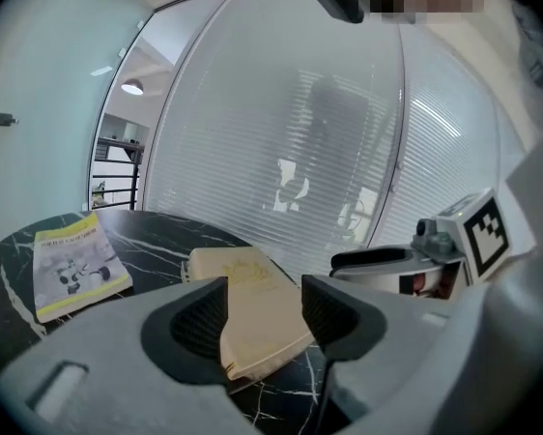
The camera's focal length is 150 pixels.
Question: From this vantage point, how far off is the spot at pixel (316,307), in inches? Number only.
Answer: 3.0

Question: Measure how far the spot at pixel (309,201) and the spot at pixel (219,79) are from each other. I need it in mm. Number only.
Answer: 671

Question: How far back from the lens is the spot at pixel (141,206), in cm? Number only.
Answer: 61.9

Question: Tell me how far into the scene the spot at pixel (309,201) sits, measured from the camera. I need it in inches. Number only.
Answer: 21.6

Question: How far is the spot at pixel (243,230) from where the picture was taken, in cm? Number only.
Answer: 60.4

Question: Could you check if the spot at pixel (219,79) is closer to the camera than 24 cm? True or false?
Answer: false

